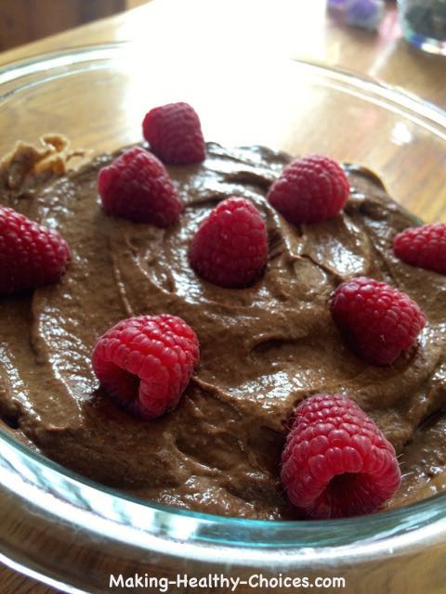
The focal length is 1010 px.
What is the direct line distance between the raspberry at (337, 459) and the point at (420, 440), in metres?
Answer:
~0.039 metres
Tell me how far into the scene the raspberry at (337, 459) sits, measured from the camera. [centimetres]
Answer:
Its depth is about 16.7 centimetres.
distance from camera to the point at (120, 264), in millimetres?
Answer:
Its depth is about 212 millimetres.
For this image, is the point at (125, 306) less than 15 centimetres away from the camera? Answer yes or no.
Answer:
No.
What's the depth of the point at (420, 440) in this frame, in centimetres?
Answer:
20.0 centimetres.
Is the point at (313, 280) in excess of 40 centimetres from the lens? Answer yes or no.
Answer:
No.
